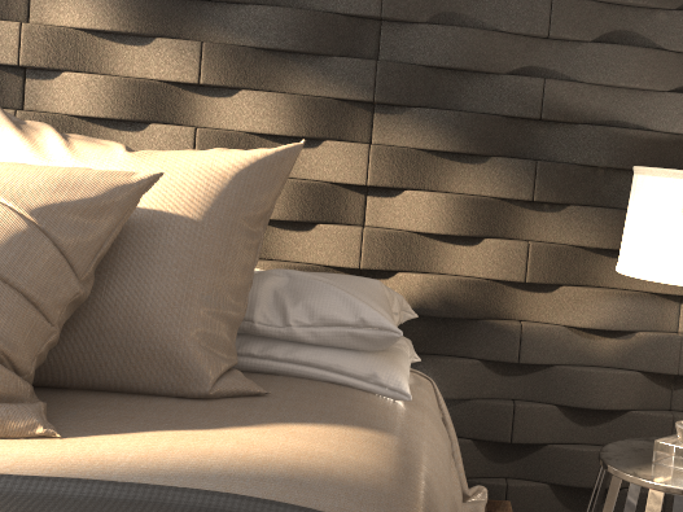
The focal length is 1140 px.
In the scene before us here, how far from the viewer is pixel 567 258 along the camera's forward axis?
9.01ft

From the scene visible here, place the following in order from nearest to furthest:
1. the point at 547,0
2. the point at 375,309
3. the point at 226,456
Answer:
the point at 226,456 < the point at 375,309 < the point at 547,0

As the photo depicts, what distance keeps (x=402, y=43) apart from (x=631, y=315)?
864 millimetres

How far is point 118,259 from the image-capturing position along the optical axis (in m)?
2.10

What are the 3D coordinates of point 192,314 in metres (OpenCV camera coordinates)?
(-0.25, 0.10, 2.10)

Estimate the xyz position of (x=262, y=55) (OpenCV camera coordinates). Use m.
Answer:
(-0.18, -0.47, 2.77)

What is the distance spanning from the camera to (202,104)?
281 centimetres

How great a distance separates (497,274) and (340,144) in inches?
19.1

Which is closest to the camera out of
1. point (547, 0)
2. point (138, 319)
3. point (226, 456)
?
point (226, 456)

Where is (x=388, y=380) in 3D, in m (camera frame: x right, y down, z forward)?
(0.09, 0.25, 2.32)

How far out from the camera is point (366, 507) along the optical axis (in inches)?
64.6

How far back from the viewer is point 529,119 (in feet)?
9.02

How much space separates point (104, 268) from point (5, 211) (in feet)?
0.79

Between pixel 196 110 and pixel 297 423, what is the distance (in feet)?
3.51

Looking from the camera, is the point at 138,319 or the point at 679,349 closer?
the point at 138,319

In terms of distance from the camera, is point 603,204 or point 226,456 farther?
point 603,204

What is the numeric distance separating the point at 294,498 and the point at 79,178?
27.6 inches

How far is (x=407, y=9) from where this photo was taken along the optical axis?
2.71m

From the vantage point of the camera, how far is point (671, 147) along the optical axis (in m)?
2.71

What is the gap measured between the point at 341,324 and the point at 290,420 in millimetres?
380

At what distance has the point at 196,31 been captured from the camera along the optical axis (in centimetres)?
279

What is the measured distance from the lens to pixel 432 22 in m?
2.73

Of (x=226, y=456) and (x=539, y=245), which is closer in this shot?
(x=226, y=456)
